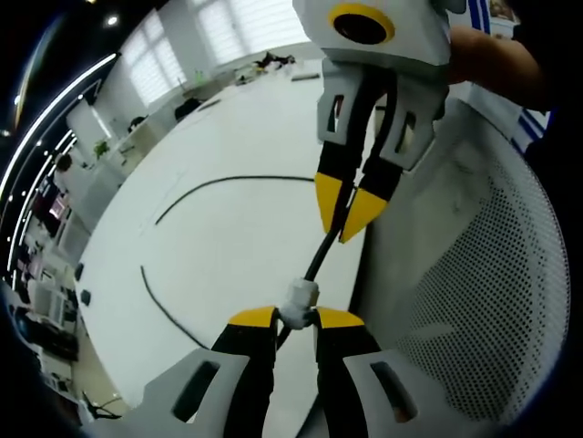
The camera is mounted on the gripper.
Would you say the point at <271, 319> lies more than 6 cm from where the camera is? Yes
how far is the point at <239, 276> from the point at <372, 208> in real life 25.5 cm
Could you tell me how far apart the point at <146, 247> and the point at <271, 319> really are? 48.7 cm
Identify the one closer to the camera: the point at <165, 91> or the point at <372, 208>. The point at <372, 208>
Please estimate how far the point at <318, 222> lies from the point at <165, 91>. 378.2 cm
